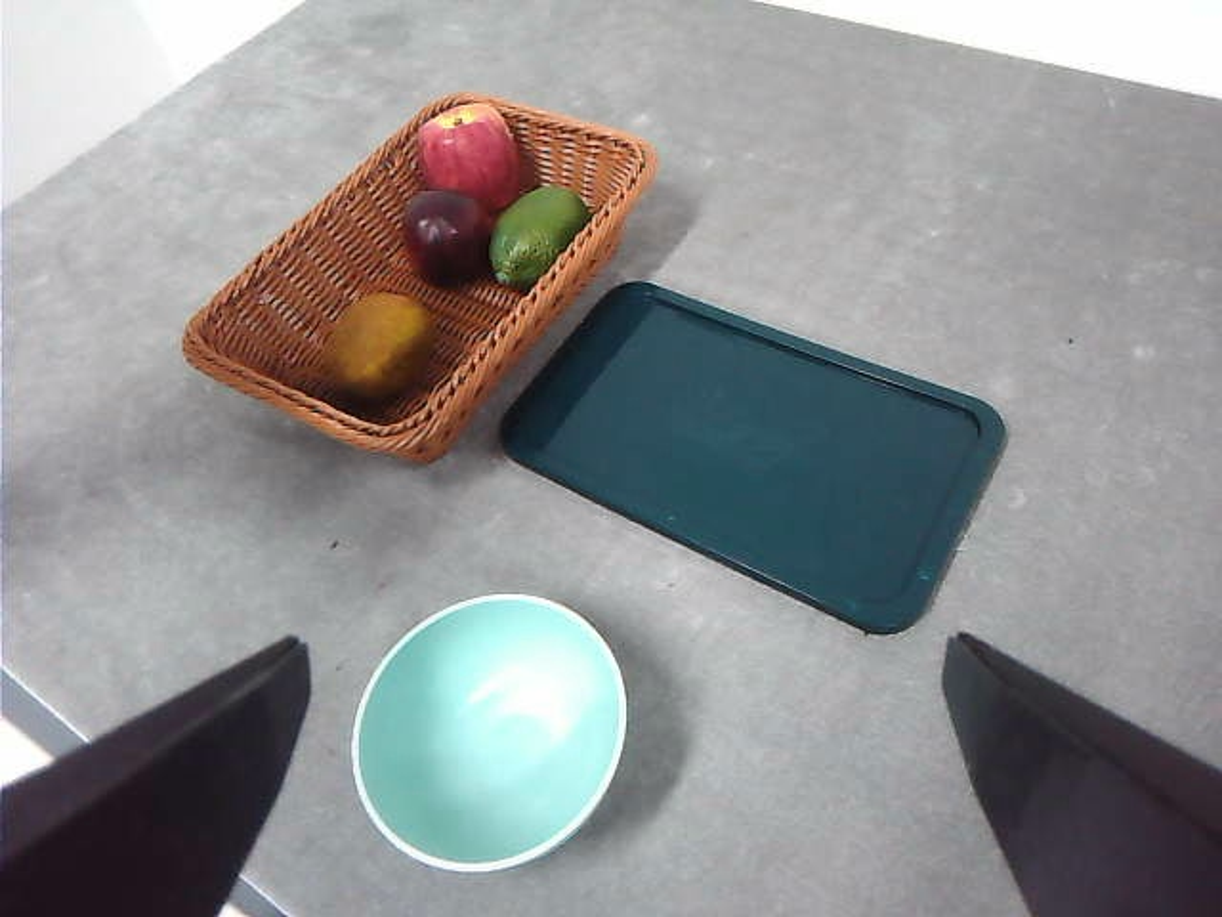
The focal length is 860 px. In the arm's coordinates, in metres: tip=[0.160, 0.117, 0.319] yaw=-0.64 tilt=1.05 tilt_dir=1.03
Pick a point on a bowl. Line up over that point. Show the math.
Bowl: at (491, 730)
Going straight down, the gripper lands: below the image
Offset right in the image ≈ -0.113 m
Offset up in the image ≈ 0.107 m
Image right, in the arm's axes = (cos(yaw), sin(yaw)) = (cos(-0.64), sin(-0.64)) = (0.802, -0.597)
Image up, in the arm's axes = (-sin(yaw), cos(yaw)) = (0.597, 0.802)
Move = offset right × image right + offset up × image up = -0.113 × (0.802, -0.597) + 0.107 × (0.597, 0.802) = (-0.027, 0.153) m
Goal = tip + move = (0.160, 0.117) + (-0.027, 0.153) = (0.133, 0.270) m
Length of the move = √((-0.027)² + 0.153²) = 0.155 m
Lined up already (within 0.02 m)? 0.155 ≥ 0.02, so no
